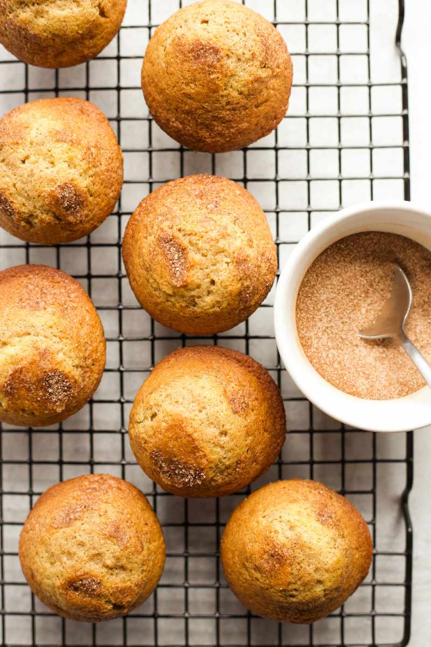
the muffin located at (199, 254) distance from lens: 405 millimetres.
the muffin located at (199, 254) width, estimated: 68 millimetres.
